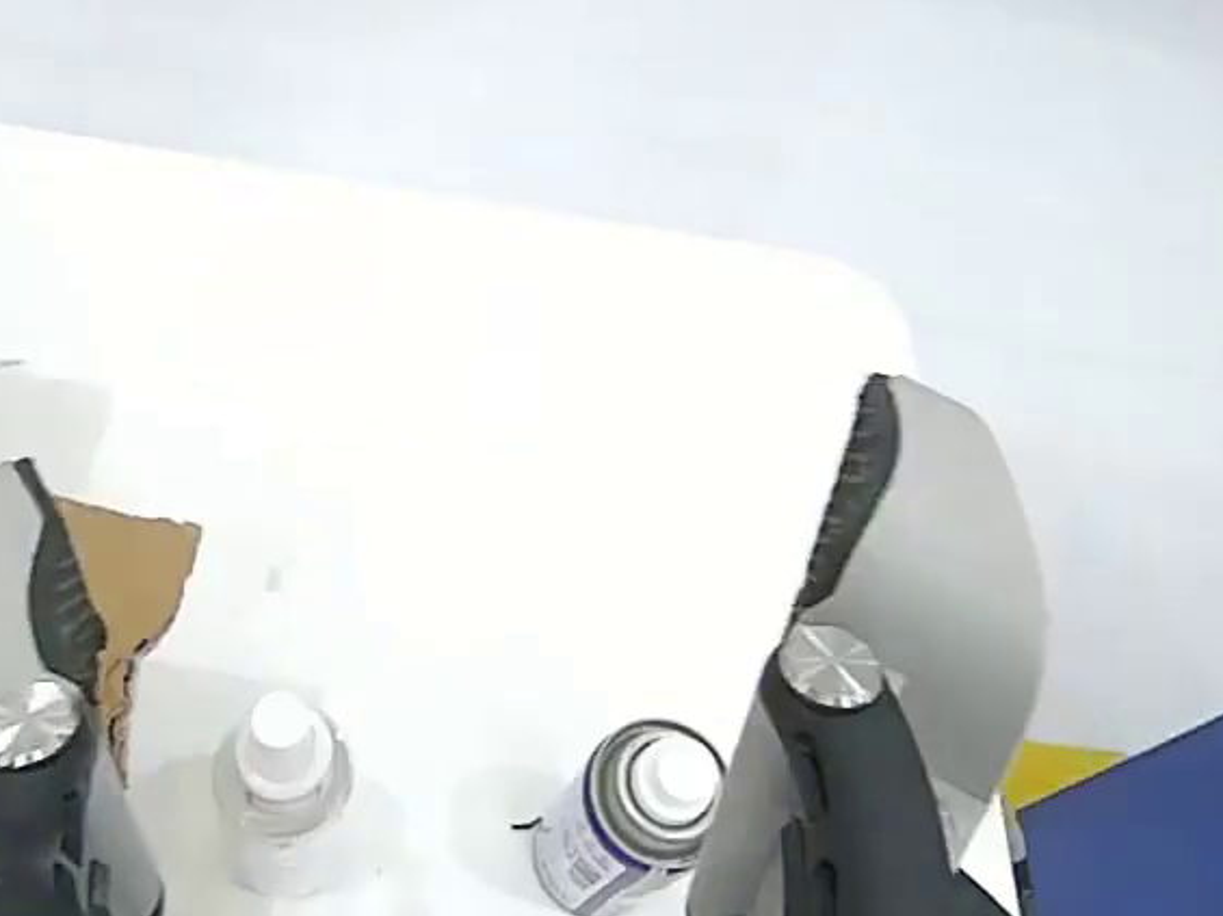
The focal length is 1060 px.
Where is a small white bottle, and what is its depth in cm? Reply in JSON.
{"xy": [280, 769], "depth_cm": 35.9}
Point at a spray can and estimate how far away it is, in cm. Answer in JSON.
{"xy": [635, 808], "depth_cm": 29.6}
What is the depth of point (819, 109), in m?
1.726
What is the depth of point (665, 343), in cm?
52.0
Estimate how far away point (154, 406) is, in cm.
46.3
